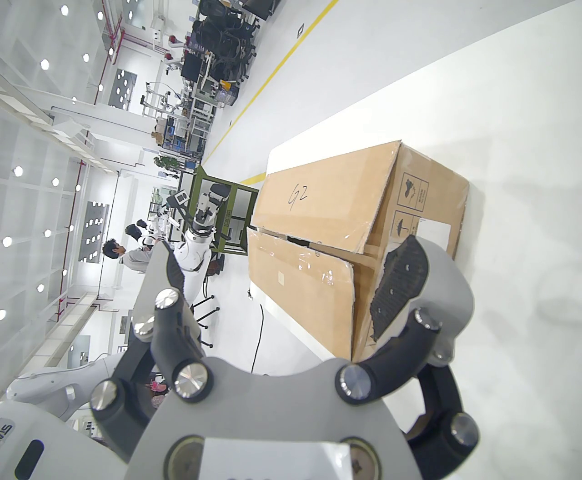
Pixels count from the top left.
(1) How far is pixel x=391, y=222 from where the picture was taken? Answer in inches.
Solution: 8.4 inches
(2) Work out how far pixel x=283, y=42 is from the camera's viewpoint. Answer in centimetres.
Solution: 282.3 centimetres
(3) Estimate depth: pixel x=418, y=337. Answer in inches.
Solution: 2.4 inches
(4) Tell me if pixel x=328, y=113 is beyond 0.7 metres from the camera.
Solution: yes
